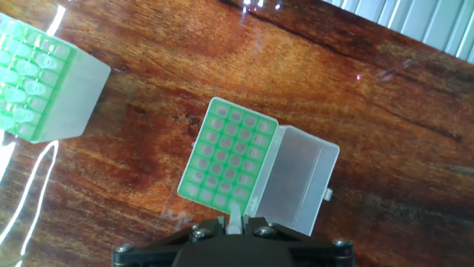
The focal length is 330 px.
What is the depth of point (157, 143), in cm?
52.7
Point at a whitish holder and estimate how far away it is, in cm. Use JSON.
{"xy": [74, 96], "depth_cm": 44.0}
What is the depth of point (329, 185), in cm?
53.3
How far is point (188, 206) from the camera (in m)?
0.529
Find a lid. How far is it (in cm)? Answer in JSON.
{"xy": [297, 182], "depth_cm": 50.5}
